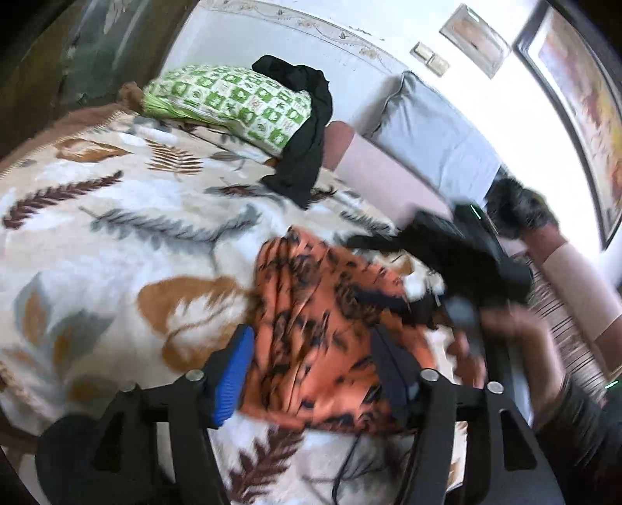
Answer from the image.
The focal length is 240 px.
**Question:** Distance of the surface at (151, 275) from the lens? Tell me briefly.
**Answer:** The estimated depth of the surface at (151, 275) from the camera is 19.9 centimetres.

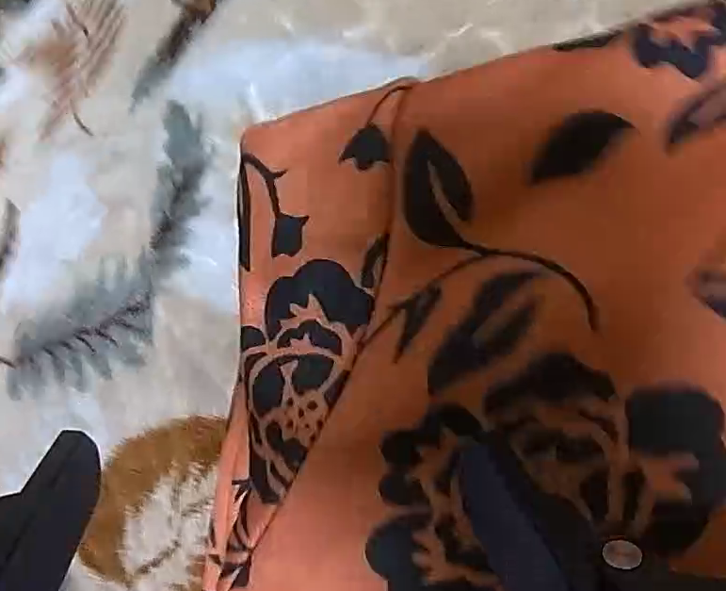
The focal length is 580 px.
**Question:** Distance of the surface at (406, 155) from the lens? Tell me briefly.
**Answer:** The estimated depth of the surface at (406, 155) from the camera is 14.0 centimetres.

